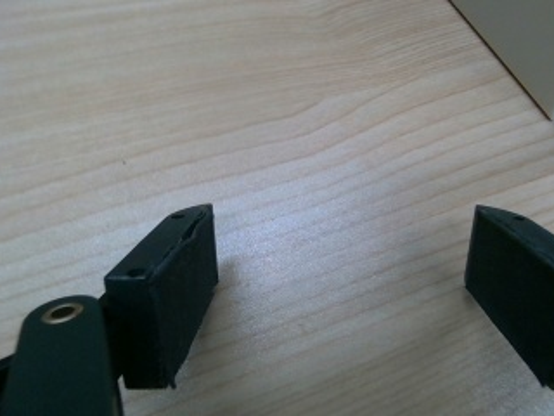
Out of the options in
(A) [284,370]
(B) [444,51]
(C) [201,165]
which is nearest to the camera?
(A) [284,370]

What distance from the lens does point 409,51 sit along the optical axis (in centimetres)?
15.1

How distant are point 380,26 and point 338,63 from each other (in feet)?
0.098

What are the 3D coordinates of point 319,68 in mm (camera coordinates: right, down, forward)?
(17, -55, 148)

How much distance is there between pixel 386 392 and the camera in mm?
93

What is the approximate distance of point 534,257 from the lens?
0.219ft

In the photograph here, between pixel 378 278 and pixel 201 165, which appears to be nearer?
pixel 378 278

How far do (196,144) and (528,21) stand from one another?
12.6 cm

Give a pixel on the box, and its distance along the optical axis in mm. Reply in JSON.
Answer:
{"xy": [544, 47], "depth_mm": 123}

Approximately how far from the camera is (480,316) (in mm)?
100

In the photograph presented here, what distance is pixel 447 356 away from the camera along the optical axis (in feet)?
0.315

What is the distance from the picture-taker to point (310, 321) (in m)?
0.103

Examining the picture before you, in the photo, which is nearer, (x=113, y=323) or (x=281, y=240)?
(x=113, y=323)

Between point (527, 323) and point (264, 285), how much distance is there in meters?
0.065

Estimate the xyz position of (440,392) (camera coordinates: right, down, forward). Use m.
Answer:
(0.042, 0.047, 0.092)

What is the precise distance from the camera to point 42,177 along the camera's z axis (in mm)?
129

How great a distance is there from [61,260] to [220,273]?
0.047 metres

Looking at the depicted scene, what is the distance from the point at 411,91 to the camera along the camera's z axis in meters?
0.140
